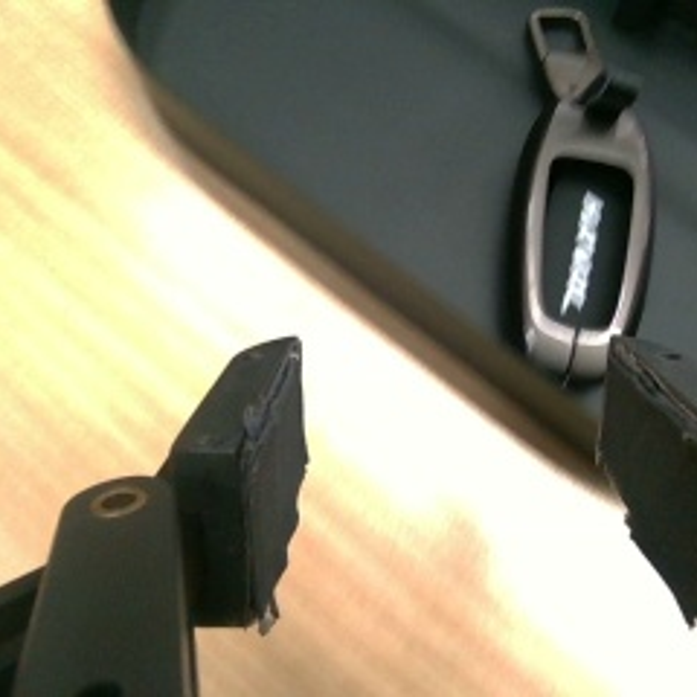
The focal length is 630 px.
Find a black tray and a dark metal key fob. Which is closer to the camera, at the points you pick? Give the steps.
Black tray: pixel (355, 106), depth ~ 21.1 cm
Dark metal key fob: pixel (588, 181), depth ~ 18.4 cm
Compare the depths: 18.4 < 21.1
Closer to the camera: dark metal key fob
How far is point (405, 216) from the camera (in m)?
0.197
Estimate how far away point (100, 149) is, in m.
0.202
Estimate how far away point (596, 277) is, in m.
0.174
